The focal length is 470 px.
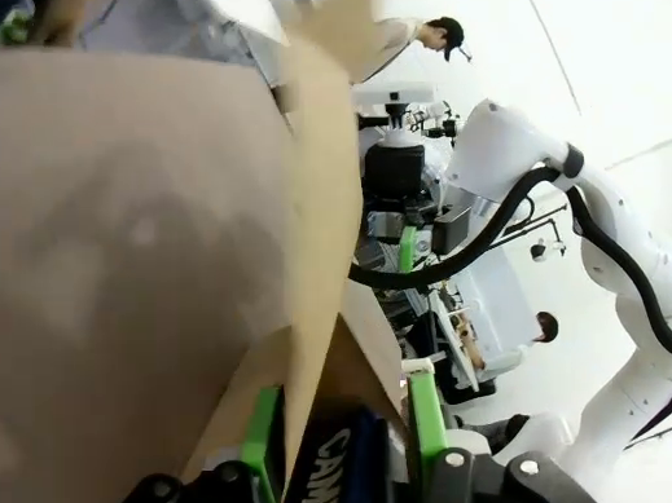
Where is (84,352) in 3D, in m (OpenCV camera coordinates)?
(-0.132, 0.051, 0.220)

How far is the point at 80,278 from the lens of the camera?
9.38 inches

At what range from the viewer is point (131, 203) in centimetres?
31.0

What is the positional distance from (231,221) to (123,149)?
145 mm

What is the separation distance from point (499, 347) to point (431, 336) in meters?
0.406

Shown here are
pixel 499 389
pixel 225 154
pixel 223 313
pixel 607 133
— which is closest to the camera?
pixel 223 313

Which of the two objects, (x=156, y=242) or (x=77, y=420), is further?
(x=156, y=242)

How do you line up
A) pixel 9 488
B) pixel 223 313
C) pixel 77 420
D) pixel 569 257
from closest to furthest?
pixel 9 488, pixel 77 420, pixel 223 313, pixel 569 257

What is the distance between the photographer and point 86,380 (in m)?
0.213

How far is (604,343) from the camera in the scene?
283.2 cm

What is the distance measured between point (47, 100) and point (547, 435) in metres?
0.884

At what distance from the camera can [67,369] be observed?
0.204 meters

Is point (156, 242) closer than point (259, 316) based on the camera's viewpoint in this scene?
Yes

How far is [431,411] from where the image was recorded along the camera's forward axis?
4.95 inches

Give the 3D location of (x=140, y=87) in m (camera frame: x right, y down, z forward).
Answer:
(-0.172, -0.147, 0.375)

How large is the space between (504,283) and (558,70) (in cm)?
207.5

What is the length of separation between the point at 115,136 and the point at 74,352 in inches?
6.91

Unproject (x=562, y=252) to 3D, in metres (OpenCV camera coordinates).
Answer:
(1.405, -0.005, 2.696)

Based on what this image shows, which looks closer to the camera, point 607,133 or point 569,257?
point 569,257

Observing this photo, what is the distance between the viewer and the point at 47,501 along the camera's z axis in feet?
0.517

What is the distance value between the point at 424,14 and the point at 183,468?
150.81 inches

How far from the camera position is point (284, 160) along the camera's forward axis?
692 millimetres

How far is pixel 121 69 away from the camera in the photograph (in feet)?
1.164
